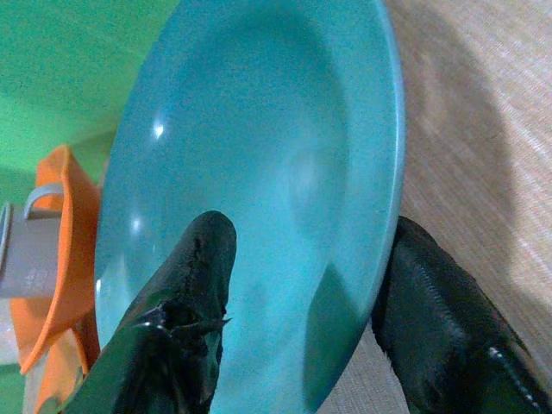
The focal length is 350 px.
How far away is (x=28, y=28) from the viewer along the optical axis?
0.801 feet

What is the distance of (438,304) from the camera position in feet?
0.210

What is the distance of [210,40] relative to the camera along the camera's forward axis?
177 mm

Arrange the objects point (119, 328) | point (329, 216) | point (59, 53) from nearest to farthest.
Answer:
1. point (119, 328)
2. point (329, 216)
3. point (59, 53)

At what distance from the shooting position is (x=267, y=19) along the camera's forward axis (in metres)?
0.140

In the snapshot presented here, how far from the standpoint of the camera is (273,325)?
123 millimetres

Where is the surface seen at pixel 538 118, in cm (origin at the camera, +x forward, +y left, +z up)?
(9.2, -6.9, 2.2)

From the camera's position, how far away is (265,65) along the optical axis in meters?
0.149

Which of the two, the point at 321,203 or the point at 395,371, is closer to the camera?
the point at 395,371

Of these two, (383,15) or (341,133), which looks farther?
(341,133)

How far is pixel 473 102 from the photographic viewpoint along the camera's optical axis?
104mm

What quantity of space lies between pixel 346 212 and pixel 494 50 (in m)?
0.066

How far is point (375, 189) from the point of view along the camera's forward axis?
81 mm

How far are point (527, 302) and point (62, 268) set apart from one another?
247 mm

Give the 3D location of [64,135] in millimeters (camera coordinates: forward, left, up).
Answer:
(313, 190, 61)

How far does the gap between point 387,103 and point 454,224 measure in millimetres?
45

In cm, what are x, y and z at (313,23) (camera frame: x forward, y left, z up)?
(11.6, -1.2, 6.0)

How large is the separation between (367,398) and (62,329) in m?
0.229

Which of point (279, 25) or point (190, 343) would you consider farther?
point (279, 25)

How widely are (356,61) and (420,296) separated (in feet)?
0.210

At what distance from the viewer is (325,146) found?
0.123 metres

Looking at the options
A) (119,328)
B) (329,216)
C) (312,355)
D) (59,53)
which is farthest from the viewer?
(59,53)

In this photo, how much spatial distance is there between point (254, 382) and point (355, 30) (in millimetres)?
112
